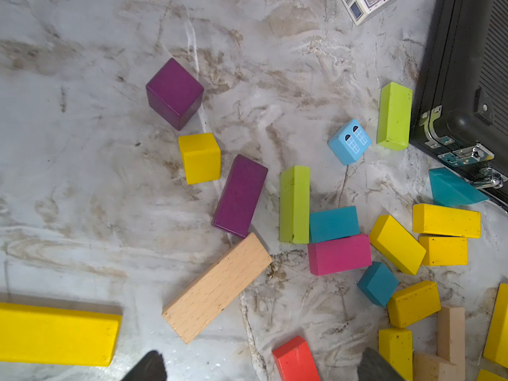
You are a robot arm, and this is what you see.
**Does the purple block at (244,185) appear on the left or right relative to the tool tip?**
Hmm, left.

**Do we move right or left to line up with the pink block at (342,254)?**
Right.

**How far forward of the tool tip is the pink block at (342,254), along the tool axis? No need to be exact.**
Approx. 14 cm.

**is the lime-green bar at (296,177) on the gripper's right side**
Yes.

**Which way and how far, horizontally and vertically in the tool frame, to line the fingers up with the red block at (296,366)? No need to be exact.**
Move the gripper 3 cm right and 12 cm down.

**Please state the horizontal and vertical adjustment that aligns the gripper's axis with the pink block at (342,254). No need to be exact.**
It's 7 cm right and 5 cm down.

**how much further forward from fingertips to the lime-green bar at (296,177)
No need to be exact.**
That'd be 14 cm.

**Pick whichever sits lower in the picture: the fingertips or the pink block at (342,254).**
In the picture, the fingertips appear lower than the pink block at (342,254).

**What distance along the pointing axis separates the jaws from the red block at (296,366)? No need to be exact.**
8 cm or so.

